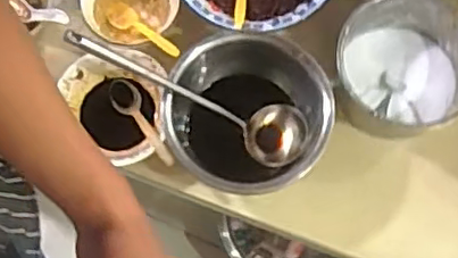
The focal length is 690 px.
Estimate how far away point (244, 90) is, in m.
0.68
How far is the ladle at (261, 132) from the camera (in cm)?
71.1
